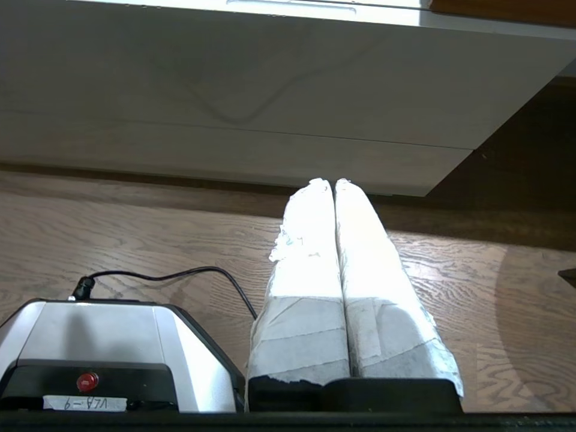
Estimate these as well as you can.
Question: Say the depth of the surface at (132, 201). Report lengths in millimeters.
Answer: Approx. 935 millimeters.

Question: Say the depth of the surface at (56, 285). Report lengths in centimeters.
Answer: Approx. 88.8 centimeters.

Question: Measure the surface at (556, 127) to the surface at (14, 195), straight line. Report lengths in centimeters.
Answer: Approx. 135.4 centimeters.

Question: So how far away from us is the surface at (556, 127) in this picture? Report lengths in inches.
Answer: Approx. 37.2 inches.

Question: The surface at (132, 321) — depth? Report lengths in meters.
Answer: Approx. 0.621 meters.

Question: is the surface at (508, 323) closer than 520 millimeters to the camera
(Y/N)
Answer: N.

